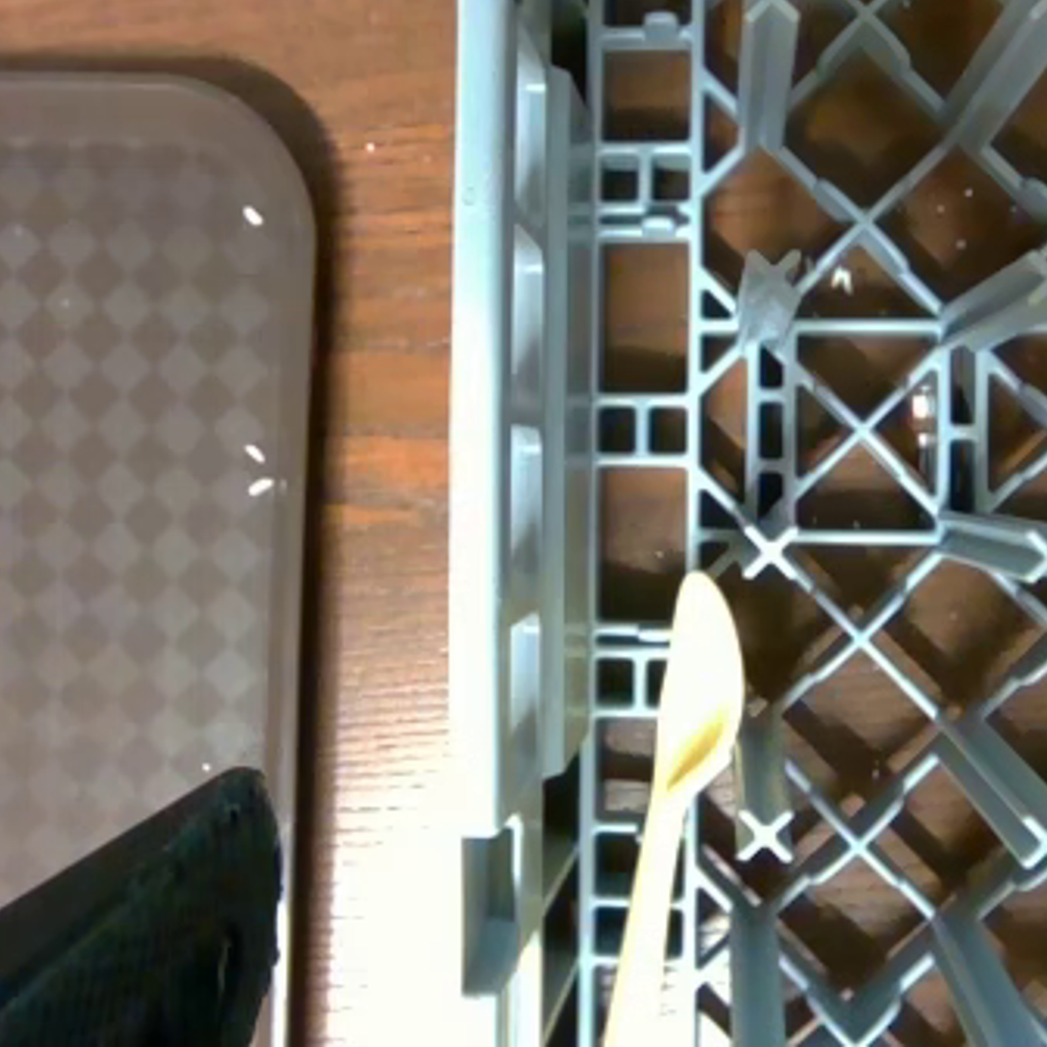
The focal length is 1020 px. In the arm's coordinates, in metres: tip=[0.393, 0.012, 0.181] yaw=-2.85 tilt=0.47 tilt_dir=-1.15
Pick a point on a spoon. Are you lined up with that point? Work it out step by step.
Spoon: pixel (705, 655)
Going straight down, the gripper lands at: (701, 643)
Offset right in the picture: about 0.001 m
Offset up in the picture: about -0.002 m
Picture right, in the arm's axes = (cos(yaw), sin(yaw)) = (cos(-2.85), sin(-2.85)) = (-0.958, -0.287)
Picture up, in the arm's axes = (-sin(yaw), cos(yaw)) = (0.287, -0.958)
Move = offset right * picture right + offset up * picture up = 0.001 * (-0.958, -0.287) + (-0.002) * (0.287, -0.958) = (-0.002, 0.002) m
Target = tip + move = (0.393, 0.012) + (-0.002, 0.002) = (0.391, 0.014) m
Distance to move = sqrt((-0.002)^2 + 0.002^2) = 0.003 m
Lined up (within 0.02 m)? 0.003 < 0.02, so yes
